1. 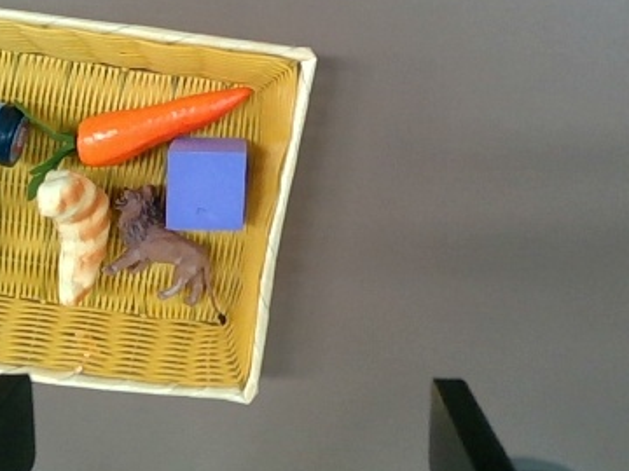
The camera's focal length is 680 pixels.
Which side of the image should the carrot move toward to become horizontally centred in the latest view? right
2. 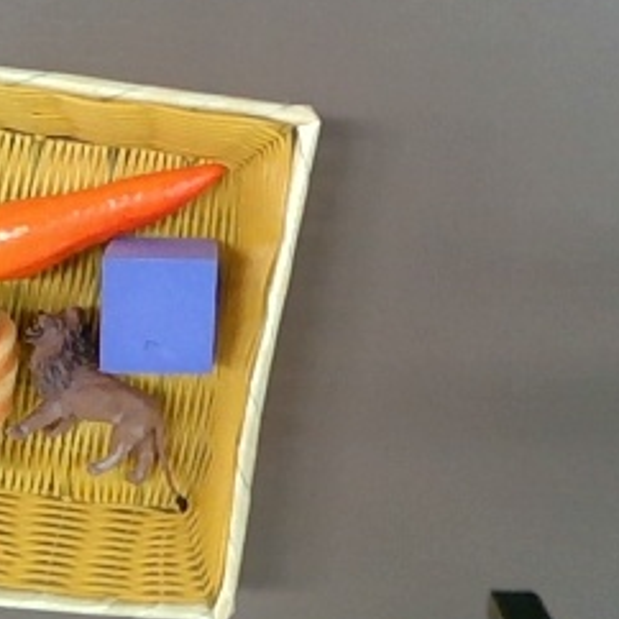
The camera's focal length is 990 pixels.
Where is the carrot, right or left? left
